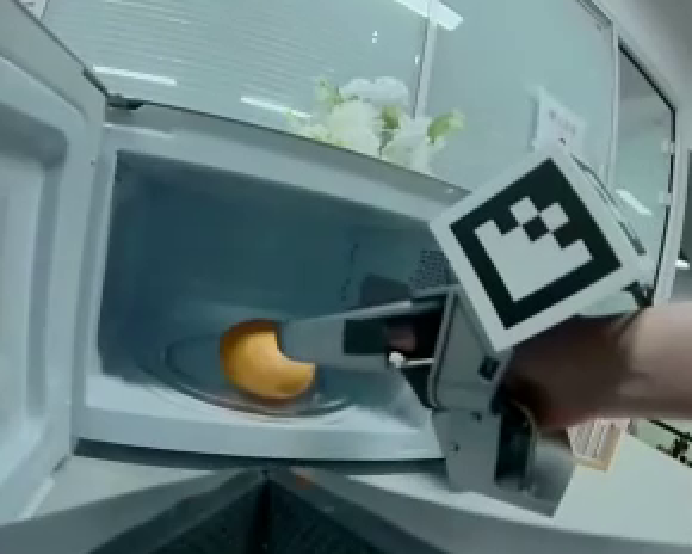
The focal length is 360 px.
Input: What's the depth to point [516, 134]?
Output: 1256 mm.
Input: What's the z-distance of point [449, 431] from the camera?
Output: 182 mm.
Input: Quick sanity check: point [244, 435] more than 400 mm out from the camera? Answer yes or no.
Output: No.
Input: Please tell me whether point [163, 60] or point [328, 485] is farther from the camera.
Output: Point [163, 60].
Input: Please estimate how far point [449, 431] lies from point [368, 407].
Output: 165 mm.
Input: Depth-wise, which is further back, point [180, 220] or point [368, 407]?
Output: Point [180, 220].
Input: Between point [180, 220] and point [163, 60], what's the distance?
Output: 603 mm.
